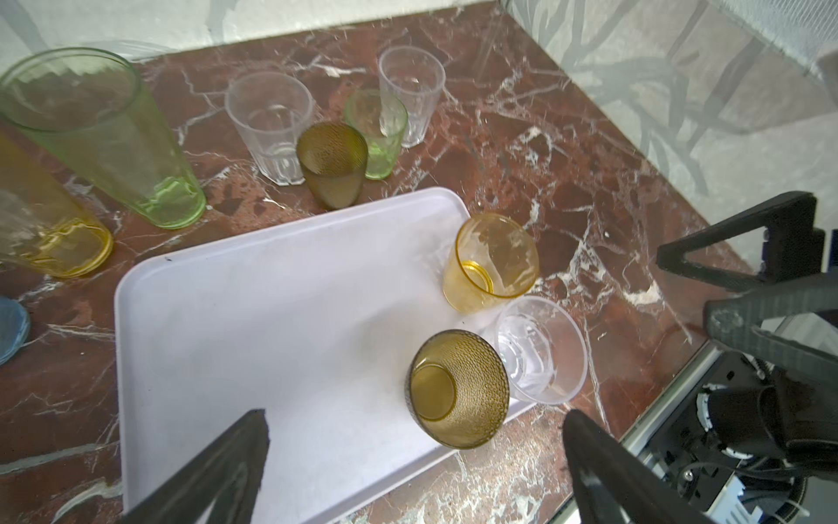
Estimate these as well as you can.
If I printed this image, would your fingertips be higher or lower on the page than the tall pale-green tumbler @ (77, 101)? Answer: Lower
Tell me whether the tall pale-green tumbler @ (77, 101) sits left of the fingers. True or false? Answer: True
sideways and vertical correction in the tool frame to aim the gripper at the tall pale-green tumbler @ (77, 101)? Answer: Left 27.6 centimeters; up 8.9 centimeters
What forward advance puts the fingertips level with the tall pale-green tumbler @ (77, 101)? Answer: Around 20.5 centimeters
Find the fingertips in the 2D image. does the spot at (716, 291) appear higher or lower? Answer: Higher
